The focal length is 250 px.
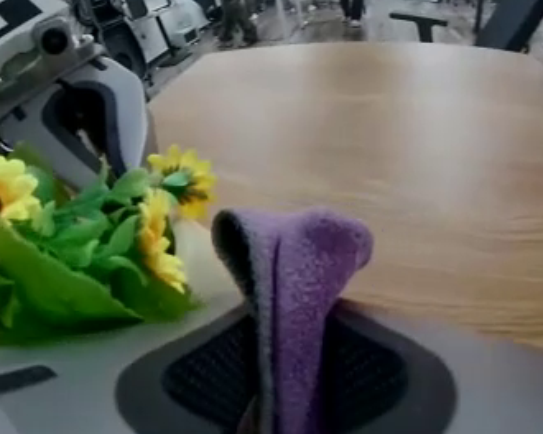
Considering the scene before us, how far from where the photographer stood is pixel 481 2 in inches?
62.58

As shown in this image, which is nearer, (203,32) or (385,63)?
(385,63)

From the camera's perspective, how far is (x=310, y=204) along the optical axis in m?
0.200

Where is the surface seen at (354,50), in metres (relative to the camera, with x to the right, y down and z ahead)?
(0.144, -0.289, 0.354)

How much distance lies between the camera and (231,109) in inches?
12.57

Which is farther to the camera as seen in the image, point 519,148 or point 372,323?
point 519,148

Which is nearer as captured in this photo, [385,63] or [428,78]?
[428,78]

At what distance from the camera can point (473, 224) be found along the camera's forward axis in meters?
0.151

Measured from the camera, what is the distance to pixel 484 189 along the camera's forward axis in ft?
0.531

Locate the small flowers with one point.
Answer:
(160, 211)

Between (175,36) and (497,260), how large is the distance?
4.164 meters

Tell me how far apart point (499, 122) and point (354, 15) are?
351.0 centimetres

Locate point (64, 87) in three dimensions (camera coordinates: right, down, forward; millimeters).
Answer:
(-142, -80, 126)

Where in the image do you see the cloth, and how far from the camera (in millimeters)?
[293, 252], 86 millimeters

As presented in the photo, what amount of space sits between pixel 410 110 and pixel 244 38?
3622 millimetres

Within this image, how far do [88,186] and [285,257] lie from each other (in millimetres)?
104

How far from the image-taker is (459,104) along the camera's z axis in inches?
8.76

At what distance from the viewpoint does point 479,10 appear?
1.683 m

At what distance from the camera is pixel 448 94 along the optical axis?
0.777ft
